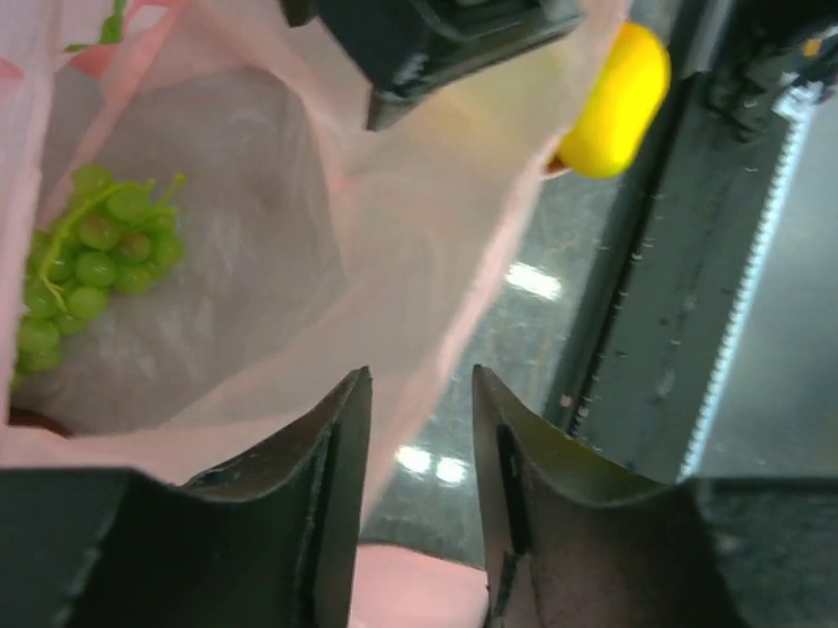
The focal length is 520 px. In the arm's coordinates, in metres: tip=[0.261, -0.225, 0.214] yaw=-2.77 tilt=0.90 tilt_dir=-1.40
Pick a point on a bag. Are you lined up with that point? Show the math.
Bag: pixel (347, 247)
Where the gripper would land if lowered vertically: (350, 342)
Offset right in the picture: about -0.002 m
Offset up in the picture: about 0.065 m
Picture right, in the arm's axes = (cos(yaw), sin(yaw)) = (cos(-2.77), sin(-2.77)) = (-0.932, -0.363)
Picture up, in the arm's axes = (-sin(yaw), cos(yaw)) = (0.363, -0.932)
Move = offset right * picture right + offset up * picture up = -0.002 * (-0.932, -0.363) + 0.065 * (0.363, -0.932) = (0.025, -0.060) m
Goal = tip + move = (0.261, -0.225) + (0.025, -0.060) = (0.286, -0.285) m
Distance to move = sqrt(0.025^2 + (-0.060)^2) = 0.065 m
Lined up (within 0.02 m)? 0.065 >= 0.02, so no
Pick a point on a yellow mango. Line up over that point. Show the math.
Yellow mango: pixel (597, 149)
Where the gripper would land if lowered vertically: (350, 342)
Offset right in the picture: about 0.150 m
Offset up in the picture: about 0.123 m
Picture right, in the arm's axes = (cos(yaw), sin(yaw)) = (cos(-2.77), sin(-2.77)) = (-0.932, -0.363)
Picture up, in the arm's axes = (-sin(yaw), cos(yaw)) = (0.363, -0.932)
Move = offset right * picture right + offset up * picture up = 0.150 * (-0.932, -0.363) + 0.123 * (0.363, -0.932) = (-0.095, -0.169) m
Goal = tip + move = (0.261, -0.225) + (-0.095, -0.169) = (0.166, -0.394) m
Distance to move = sqrt((-0.095)^2 + (-0.169)^2) = 0.194 m
Lined up already (within 0.02 m)? 0.194 >= 0.02, so no
